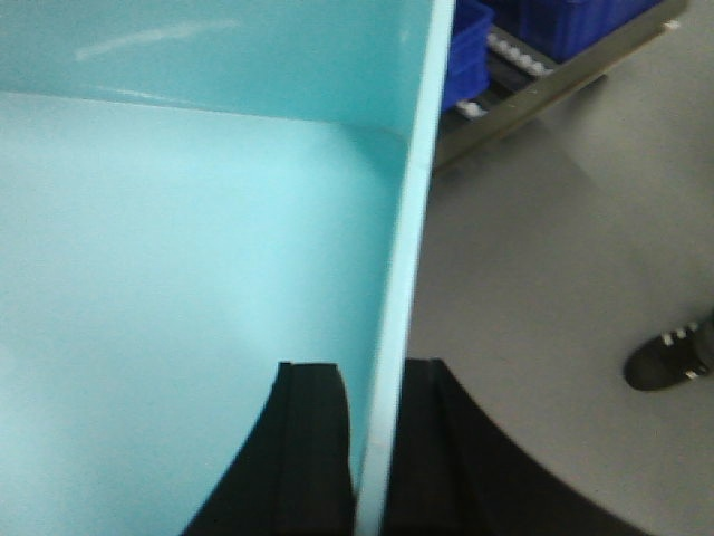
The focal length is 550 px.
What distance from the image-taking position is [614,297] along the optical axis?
3.896 feet

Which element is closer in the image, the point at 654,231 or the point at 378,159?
the point at 378,159

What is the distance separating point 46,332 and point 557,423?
1048mm

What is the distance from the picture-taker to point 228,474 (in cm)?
8.0

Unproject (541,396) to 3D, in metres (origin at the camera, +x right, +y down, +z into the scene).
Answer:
(0.368, 0.293, 1.103)

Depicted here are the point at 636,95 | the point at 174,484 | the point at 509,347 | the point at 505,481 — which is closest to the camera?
the point at 505,481

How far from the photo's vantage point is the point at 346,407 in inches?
3.97

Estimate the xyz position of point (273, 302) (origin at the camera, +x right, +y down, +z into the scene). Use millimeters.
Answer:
(-31, 20, 207)

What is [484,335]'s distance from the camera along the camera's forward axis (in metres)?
1.17

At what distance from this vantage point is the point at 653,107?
4.986ft

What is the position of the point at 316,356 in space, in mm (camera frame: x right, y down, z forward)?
(-15, 39, 203)

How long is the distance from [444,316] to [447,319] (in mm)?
13

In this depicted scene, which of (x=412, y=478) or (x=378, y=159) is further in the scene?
(x=378, y=159)

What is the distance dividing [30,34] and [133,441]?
168 mm

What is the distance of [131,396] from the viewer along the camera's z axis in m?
0.20

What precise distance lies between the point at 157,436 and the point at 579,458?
1.03m

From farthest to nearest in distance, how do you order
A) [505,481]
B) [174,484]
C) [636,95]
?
[636,95], [174,484], [505,481]

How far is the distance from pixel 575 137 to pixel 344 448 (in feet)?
5.07

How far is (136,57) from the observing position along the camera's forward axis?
0.750 feet

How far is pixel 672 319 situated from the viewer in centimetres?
118.5

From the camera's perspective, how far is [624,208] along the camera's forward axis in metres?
1.34

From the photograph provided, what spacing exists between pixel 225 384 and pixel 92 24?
15.4 cm

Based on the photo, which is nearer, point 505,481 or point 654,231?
point 505,481
